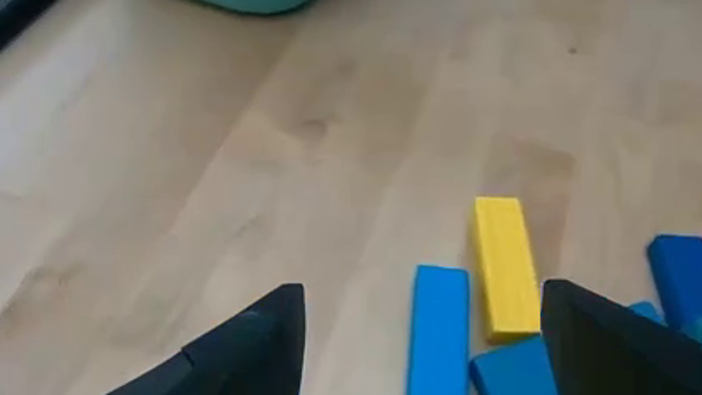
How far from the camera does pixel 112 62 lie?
337 mm

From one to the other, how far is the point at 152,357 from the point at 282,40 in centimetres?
21.4

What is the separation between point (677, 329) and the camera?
0.234m

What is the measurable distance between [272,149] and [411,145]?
78mm

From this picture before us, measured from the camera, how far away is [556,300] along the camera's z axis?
9.8cm

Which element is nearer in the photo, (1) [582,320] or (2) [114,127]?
(1) [582,320]

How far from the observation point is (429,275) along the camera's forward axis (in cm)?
24.4

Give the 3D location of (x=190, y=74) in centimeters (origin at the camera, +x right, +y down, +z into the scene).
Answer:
(-9.7, -7.4, 33.4)

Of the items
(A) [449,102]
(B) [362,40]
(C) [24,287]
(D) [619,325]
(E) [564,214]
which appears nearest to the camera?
(D) [619,325]

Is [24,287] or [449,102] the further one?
[449,102]

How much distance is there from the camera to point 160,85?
0.328 meters

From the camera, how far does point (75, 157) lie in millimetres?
294

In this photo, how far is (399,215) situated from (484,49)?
148mm

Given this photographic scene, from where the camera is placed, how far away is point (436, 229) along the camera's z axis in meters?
0.276

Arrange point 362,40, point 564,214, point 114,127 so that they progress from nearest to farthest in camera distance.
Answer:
point 564,214 → point 114,127 → point 362,40

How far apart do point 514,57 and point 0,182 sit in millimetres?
308

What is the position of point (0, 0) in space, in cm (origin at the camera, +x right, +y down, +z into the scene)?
(-21.4, -12.0, 34.2)

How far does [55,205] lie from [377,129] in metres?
0.174

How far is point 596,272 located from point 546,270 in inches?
1.01

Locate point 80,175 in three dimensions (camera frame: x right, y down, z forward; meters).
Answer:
(-0.141, -0.011, 0.287)

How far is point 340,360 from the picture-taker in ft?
0.767

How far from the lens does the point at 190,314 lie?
244 mm

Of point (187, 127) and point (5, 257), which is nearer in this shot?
point (5, 257)
